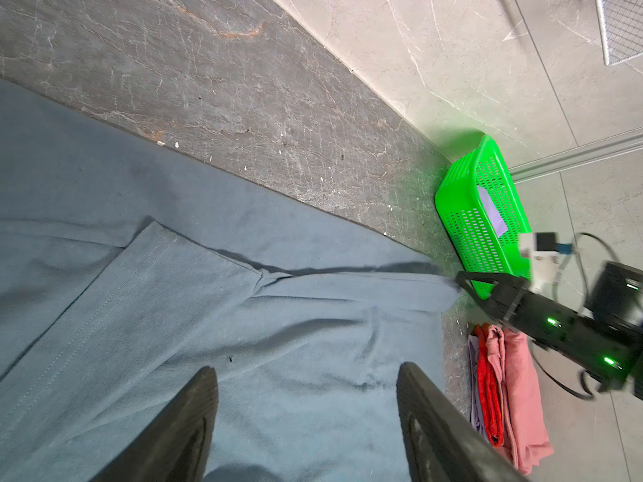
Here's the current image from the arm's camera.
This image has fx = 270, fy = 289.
the spot at pixel 597,158 range from camera (centimetres)	68.4
viewer distance to the spot at pixel 33,82 (centimetres)	18.8
straight-line distance the spot at pixel 405,201 to the spot at pixel 597,158 (centimetres)	54.6
Euclidean distance the spot at pixel 595,266 to the spot at pixel 116,43 (centimetres)	95.5
the spot at pixel 231,262 compared to the spot at pixel 595,266, nearer	spot at pixel 231,262
